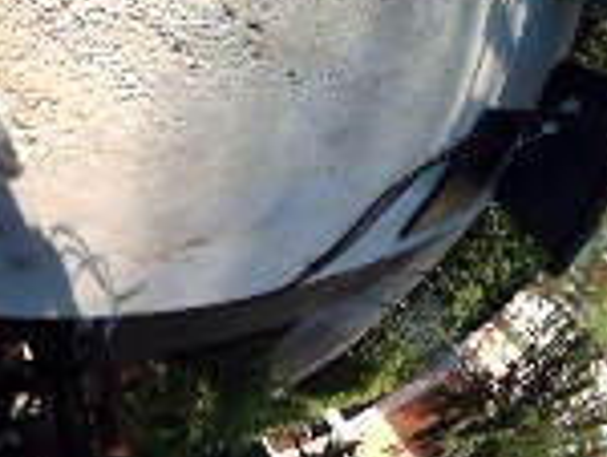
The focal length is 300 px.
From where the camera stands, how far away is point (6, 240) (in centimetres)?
14.2

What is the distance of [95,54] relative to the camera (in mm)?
93

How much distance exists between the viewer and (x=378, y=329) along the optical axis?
4905mm

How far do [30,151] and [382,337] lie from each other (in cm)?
523.3

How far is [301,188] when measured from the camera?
0.259 meters

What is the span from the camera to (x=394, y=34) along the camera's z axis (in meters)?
0.192

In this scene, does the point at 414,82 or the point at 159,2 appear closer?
the point at 159,2

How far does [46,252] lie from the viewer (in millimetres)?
167

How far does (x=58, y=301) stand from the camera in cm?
21.7

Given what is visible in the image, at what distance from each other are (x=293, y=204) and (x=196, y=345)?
1.867 meters

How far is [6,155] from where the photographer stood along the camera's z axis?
10.3 centimetres

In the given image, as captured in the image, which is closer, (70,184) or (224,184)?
(70,184)

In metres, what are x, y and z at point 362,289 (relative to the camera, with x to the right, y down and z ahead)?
(0.501, 0.526, 2.789)

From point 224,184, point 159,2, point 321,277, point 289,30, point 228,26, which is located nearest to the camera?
point 159,2

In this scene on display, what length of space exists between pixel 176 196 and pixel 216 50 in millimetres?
100

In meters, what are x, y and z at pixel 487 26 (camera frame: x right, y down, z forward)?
(0.226, -0.195, 0.279)

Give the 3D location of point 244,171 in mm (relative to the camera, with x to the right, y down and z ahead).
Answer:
(-39, -37, 205)

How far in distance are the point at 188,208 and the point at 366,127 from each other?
0.155 meters

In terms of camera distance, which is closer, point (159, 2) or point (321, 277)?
point (159, 2)

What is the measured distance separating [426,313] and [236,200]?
16.060 feet

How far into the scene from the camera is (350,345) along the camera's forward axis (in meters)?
5.081

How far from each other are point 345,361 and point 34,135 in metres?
5.513

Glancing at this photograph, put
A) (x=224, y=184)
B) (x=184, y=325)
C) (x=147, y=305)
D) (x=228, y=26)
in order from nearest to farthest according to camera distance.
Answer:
1. (x=228, y=26)
2. (x=224, y=184)
3. (x=147, y=305)
4. (x=184, y=325)
